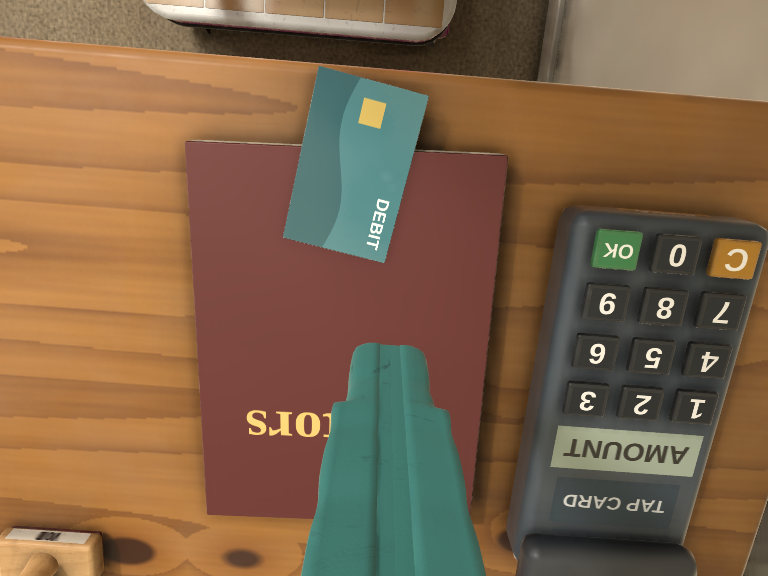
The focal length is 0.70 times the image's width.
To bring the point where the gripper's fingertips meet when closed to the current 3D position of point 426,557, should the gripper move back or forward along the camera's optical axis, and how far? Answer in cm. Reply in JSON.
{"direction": "back", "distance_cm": 8.4}

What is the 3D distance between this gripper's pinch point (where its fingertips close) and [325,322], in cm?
13.2

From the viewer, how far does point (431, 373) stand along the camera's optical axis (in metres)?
0.302

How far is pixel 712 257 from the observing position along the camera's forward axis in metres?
0.265

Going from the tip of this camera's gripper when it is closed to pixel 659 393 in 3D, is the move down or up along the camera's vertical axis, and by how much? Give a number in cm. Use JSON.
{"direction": "down", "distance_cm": 3.0}

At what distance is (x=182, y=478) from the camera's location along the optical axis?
34.6 centimetres

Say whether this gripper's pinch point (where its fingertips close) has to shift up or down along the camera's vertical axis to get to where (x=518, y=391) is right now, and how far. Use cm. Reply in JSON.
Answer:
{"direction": "down", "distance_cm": 3.7}

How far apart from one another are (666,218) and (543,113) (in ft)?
0.266

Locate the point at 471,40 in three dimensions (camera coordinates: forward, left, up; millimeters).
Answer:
(1025, -165, 466)

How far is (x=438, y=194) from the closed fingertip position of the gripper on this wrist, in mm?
132

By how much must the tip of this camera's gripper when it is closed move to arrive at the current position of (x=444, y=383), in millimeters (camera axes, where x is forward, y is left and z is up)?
(138, -33, -28)

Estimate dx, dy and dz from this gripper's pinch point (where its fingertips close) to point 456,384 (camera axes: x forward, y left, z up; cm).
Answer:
(13.8, -3.9, -2.9)

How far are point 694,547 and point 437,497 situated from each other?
0.354 meters

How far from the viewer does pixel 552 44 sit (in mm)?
963

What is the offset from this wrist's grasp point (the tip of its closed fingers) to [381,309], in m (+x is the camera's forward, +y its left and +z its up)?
(0.125, 0.002, 0.013)

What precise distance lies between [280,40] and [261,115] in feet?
2.769

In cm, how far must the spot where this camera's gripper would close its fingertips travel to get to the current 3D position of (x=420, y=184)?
13.2

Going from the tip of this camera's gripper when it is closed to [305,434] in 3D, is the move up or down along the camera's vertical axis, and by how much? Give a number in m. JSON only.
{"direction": "down", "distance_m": 0.060}

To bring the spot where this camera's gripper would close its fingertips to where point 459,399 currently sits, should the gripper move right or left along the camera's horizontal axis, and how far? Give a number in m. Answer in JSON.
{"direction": "right", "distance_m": 0.041}

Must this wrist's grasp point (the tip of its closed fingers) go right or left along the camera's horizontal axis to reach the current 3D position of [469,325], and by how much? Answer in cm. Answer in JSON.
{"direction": "right", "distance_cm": 4.5}
